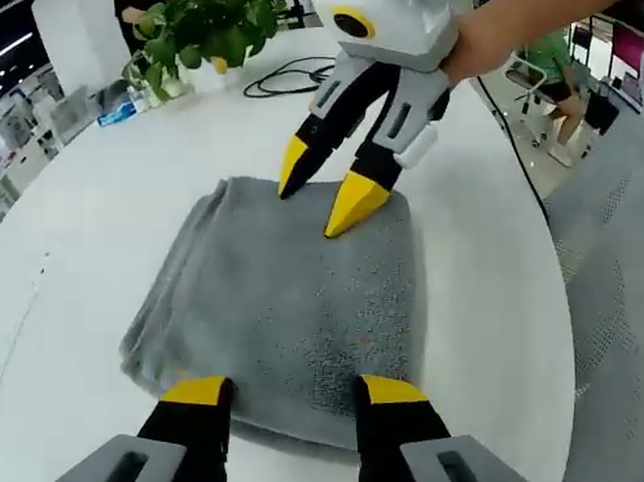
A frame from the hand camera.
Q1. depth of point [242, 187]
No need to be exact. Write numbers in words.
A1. Twenty-two centimetres.

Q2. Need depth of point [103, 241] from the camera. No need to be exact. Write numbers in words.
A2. Twenty-five centimetres.

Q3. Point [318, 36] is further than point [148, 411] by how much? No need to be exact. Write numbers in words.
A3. Eighty-one centimetres.

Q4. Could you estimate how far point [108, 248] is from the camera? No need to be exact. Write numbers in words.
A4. Twenty-four centimetres.

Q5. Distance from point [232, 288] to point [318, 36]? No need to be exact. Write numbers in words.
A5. One hundred twenty centimetres.

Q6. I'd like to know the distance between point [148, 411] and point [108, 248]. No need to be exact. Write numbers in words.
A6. Nineteen centimetres.

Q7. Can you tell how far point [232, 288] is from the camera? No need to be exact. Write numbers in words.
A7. Sixteen centimetres.

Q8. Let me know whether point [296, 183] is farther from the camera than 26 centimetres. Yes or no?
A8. No.

